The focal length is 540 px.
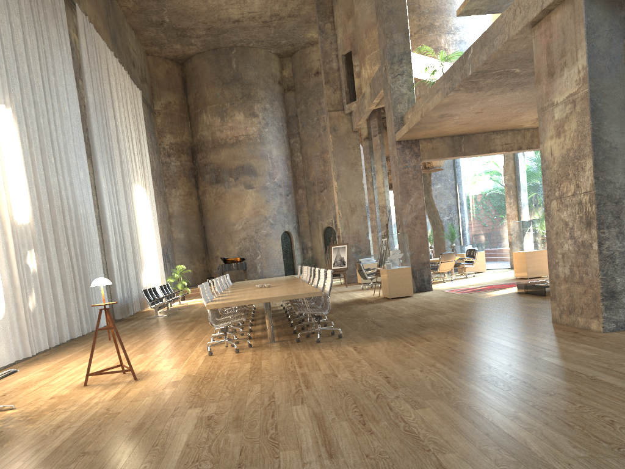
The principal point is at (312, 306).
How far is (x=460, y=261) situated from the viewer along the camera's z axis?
18.9 m

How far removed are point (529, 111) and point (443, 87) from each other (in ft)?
8.37

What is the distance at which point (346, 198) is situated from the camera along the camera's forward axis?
20.4 meters

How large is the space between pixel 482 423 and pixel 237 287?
8.35 metres

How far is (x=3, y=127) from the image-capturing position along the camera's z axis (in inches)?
367

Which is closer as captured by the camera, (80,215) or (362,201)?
(80,215)

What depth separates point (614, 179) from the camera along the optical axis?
19.9 ft

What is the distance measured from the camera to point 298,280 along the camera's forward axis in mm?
11420

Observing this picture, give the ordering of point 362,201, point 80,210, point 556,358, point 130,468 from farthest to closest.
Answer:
1. point 362,201
2. point 80,210
3. point 556,358
4. point 130,468

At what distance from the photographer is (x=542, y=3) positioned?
6353mm

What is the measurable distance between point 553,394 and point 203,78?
26.0m

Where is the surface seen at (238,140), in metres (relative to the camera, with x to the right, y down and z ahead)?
(-3.58, -8.13, 26.13)

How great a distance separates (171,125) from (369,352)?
23.2 m

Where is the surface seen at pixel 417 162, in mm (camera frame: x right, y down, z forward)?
(2646, -3647, 13560)

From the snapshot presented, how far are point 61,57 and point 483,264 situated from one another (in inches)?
547

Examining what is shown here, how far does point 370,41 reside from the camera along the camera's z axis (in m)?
17.0

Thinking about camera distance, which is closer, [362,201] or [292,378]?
[292,378]

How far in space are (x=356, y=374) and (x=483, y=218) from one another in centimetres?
3195

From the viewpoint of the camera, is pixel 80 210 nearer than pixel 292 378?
No

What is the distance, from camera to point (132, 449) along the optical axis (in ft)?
13.0

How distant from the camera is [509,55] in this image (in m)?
7.89

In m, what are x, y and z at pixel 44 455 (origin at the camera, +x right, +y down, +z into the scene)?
(-2.03, 1.12, 4.05)

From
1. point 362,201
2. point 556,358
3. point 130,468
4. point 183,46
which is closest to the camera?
point 130,468
